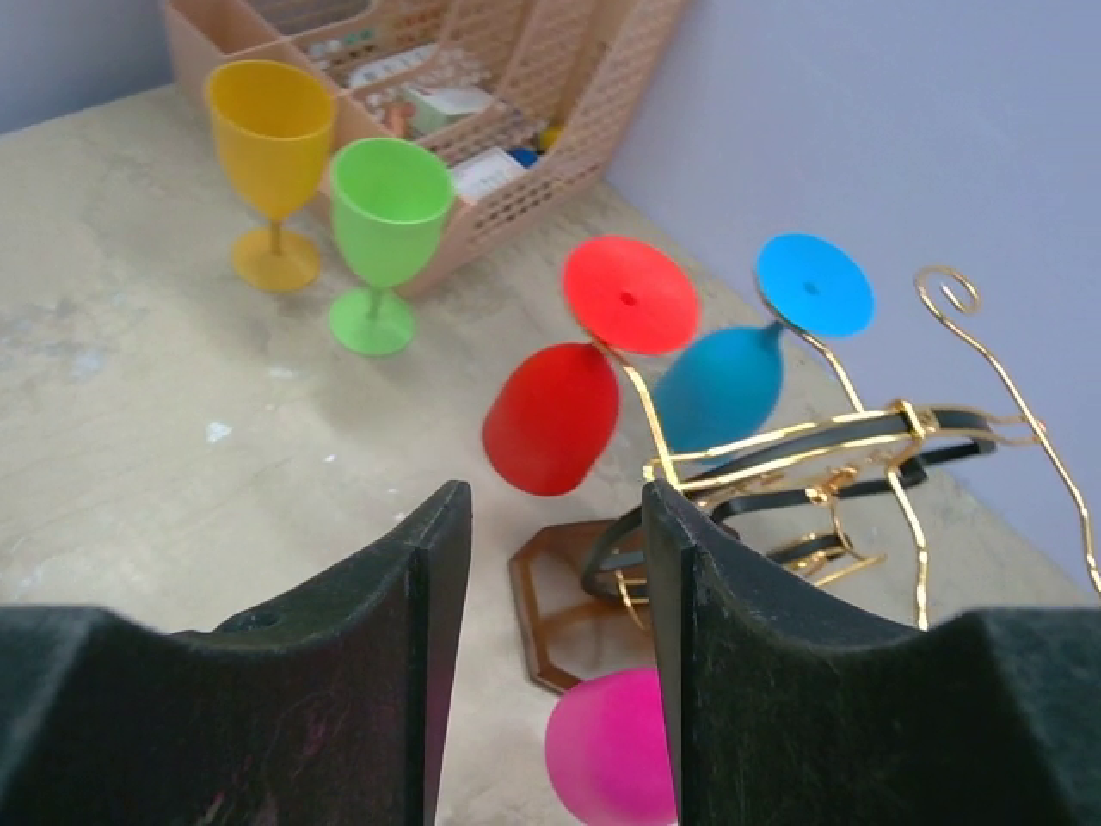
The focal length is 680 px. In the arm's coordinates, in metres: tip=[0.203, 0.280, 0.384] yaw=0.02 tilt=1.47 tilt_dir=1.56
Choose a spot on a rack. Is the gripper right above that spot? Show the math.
Rack: at (809, 437)
Spot straight below the gripper: (388, 732)
Offset right in the image: about 0.158 m
Offset up in the image: about 0.101 m
Image right, in the arm's axes = (cos(yaw), sin(yaw)) = (cos(0.02), sin(0.02)) = (1.000, 0.020)
Image up, in the arm's axes = (-sin(yaw), cos(yaw)) = (-0.020, 1.000)
Move = offset right * image right + offset up * image up = 0.158 * (1.000, 0.020) + 0.101 * (-0.020, 1.000) = (0.156, 0.104) m
Goal = tip + move = (0.203, 0.280) + (0.156, 0.104) = (0.359, 0.384) m
Length of the move = sqrt(0.156^2 + 0.104^2) = 0.187 m
Lined up (within 0.02 m)? 0.187 >= 0.02, so no
